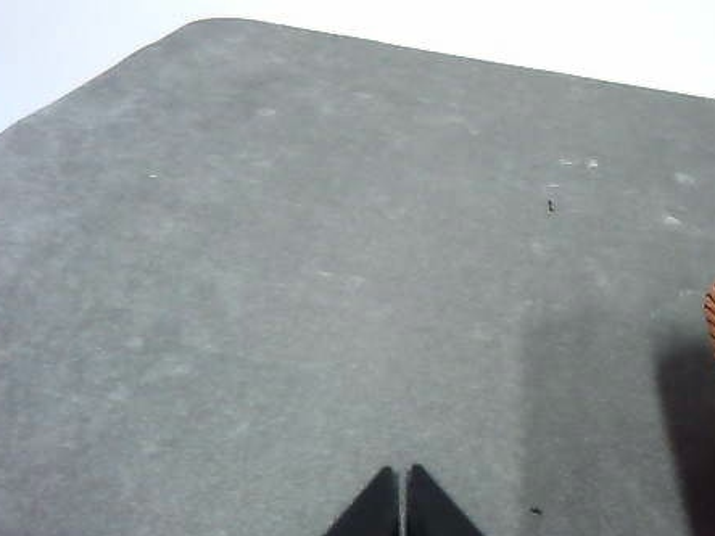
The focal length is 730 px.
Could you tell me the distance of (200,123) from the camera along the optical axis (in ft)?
1.724

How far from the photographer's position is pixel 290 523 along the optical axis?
0.250m

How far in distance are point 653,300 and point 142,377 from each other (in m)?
0.262

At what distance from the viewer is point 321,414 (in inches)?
11.66

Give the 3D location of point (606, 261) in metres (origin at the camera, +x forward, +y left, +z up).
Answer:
(0.416, -0.144, 0.004)

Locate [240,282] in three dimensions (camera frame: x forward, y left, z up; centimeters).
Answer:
(36.9, 5.8, -0.7)

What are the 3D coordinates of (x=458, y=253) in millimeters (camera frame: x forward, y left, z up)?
(410, -57, 8)

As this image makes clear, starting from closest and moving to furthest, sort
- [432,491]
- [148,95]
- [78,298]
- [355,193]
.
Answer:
[432,491] < [78,298] < [355,193] < [148,95]

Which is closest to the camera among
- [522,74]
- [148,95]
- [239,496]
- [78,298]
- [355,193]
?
[239,496]

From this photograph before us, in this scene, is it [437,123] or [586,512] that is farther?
[437,123]

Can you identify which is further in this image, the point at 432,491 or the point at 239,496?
the point at 239,496

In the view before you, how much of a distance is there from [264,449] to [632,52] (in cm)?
57.1

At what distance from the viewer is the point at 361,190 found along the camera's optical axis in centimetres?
46.3

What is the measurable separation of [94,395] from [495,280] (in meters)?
0.206

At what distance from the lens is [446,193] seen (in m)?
0.472

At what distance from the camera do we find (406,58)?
2.316ft

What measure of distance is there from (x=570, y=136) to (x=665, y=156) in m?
0.075

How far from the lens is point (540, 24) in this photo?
0.690 m

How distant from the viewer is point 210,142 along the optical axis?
501 millimetres

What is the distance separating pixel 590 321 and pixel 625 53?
0.417 m

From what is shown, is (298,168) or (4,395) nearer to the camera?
(4,395)

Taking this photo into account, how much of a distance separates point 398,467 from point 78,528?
0.112 meters

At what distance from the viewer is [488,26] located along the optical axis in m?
0.701
